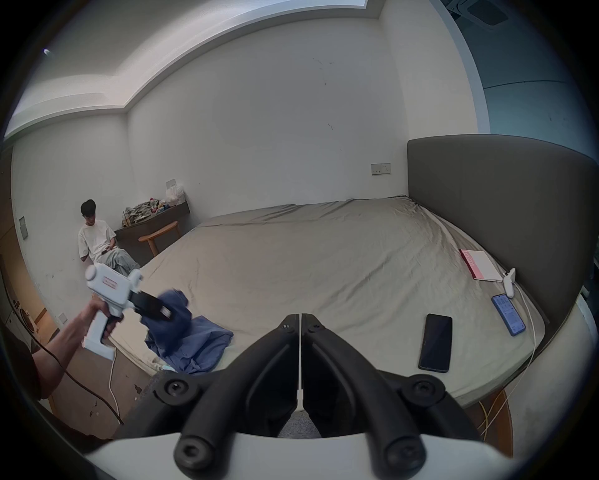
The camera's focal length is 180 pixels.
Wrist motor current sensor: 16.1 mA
**Question:** Looking from the camera, how much further away is the spot at pixel (404, 130) than the spot at pixel (191, 352)?
**Answer:** 83.2 cm

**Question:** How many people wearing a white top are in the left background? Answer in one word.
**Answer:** One

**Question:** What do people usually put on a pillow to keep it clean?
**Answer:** a pillowcase

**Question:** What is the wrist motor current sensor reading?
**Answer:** 16.1 mA

**Question:** Need depth of the black phone at pixel (435, 342) from the camera.
**Answer:** 29.2 cm

**Question:** Using depth, how far is the shirt at pixel (191, 340) from the spot at pixel (404, 130)?
**Answer:** 185.7 cm

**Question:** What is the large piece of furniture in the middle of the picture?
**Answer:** a bed

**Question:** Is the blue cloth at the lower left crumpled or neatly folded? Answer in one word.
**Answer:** Crumpled

**Question:** What's the camera's distance to the shirt at pixel (191, 340)?
**Answer:** 35.1 cm

